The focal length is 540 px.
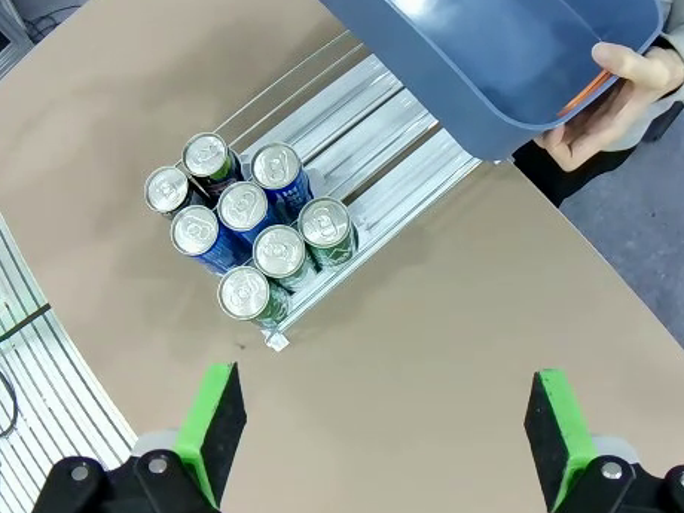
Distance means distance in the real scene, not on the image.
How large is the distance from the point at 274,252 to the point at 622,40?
0.38m

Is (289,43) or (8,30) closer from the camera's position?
(289,43)

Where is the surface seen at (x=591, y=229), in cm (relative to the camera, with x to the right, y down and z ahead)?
(78.6, -7.9, 156.2)

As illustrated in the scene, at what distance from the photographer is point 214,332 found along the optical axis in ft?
2.13

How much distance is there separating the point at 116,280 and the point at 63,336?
0.22 m

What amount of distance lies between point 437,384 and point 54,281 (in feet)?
1.75

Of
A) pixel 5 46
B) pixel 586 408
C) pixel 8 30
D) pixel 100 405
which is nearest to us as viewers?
pixel 586 408

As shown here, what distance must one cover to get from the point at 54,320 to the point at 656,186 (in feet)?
5.73

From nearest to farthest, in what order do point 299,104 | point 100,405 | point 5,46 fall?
point 299,104
point 100,405
point 5,46

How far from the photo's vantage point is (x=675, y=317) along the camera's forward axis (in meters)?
1.49

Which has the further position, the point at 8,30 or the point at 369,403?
the point at 8,30

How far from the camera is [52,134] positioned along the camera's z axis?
723 millimetres

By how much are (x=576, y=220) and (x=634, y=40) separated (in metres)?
1.28

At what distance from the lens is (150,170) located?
2.292 feet

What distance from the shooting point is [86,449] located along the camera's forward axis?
75.9 centimetres

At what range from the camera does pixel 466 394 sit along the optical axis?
613mm

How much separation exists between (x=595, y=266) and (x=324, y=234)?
35.9 centimetres

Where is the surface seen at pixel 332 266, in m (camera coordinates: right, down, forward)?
(-0.011, 0.012, 0.610)

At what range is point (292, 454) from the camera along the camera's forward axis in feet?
2.02

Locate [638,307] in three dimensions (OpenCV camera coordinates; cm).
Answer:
(38.1, 6.9, 61.4)

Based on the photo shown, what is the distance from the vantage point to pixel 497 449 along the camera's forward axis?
59.7cm

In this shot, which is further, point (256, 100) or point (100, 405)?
point (100, 405)

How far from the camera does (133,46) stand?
741 mm
